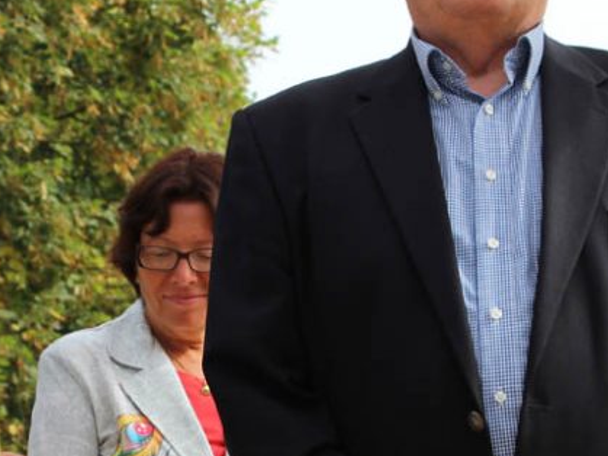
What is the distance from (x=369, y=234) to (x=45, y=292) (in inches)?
494

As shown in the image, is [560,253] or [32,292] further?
[32,292]

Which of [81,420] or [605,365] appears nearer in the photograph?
[605,365]

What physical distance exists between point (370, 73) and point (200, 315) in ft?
4.52

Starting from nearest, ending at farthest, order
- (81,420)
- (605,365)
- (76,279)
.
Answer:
(605,365) → (81,420) → (76,279)

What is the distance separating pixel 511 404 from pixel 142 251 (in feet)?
6.04

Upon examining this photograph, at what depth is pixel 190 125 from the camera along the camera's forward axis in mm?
17058

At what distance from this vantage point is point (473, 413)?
2.58 meters

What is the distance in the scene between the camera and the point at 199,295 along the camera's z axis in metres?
4.22

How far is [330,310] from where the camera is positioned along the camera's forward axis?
271 cm

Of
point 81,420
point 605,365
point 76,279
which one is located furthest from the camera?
point 76,279

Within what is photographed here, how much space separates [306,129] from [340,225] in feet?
0.71

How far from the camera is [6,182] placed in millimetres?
15306

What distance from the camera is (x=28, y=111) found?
16.1 metres

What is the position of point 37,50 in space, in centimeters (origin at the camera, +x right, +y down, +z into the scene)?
(-251, -168, 1635)

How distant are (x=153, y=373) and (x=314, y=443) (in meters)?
1.51

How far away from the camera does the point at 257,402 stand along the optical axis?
2.67 metres

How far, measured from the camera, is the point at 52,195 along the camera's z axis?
15.4 metres

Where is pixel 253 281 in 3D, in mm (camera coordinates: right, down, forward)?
(-80, 83, 2739)

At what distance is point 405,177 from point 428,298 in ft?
0.72

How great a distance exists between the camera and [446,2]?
2901 millimetres

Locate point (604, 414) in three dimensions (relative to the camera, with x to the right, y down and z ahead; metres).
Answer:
(0.44, 0.27, 2.60)

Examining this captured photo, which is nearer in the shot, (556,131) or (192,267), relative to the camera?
(556,131)
